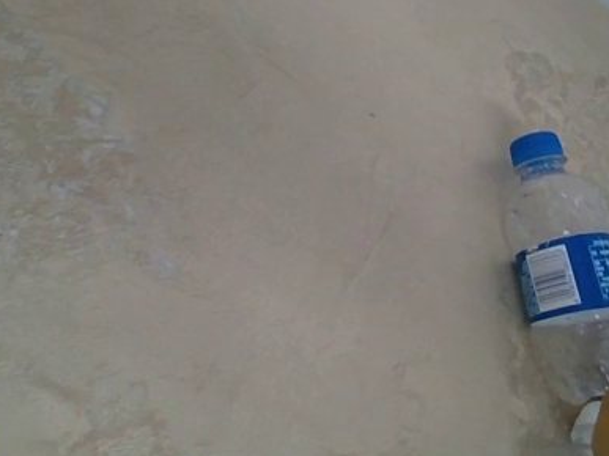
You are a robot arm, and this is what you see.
> Which half of a mirrored copy of this photo contains the blue-capped bottle at pixel 594,343, right or left?
Left
> Suppose the image is cut down the middle and the two halves trade places. Would the blue cap at pixel 542,143 then sit in the right-hand half?
No
> If the camera had to face the blue cap at pixel 542,143 squarely, which way would it rotate, left or right?
Right
> If this photo were mirrored left to right, would the blue-capped bottle at pixel 594,343 end up on the right half?
No
